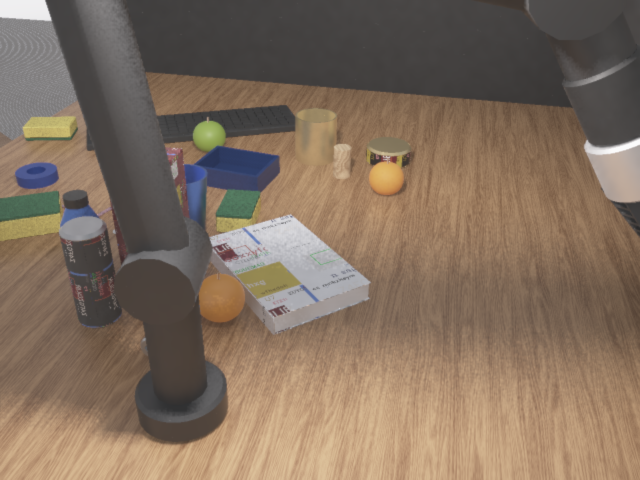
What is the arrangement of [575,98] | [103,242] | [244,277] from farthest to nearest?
[244,277]
[103,242]
[575,98]

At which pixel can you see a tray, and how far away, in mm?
(241, 165), 1199 mm

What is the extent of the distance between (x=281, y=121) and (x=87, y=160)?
1.312ft

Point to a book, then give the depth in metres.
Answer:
(287, 272), 0.861 metres

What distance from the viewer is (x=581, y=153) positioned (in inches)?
50.74

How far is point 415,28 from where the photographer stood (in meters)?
1.50

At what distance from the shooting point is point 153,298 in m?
0.56

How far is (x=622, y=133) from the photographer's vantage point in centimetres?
49.4

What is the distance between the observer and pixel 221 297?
30.59 inches

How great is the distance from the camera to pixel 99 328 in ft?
2.61

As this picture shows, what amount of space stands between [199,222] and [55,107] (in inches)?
134.12

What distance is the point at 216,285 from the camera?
2.569 feet

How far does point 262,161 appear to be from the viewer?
3.869 feet

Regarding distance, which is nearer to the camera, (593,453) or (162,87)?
(593,453)

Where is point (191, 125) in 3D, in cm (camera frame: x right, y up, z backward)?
(-26.7, 23.8, -133.8)

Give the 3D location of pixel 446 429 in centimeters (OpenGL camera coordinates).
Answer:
(13.1, -19.7, -66.7)

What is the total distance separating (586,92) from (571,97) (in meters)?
0.02

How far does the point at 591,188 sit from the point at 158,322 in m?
0.87

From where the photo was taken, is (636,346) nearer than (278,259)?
Yes
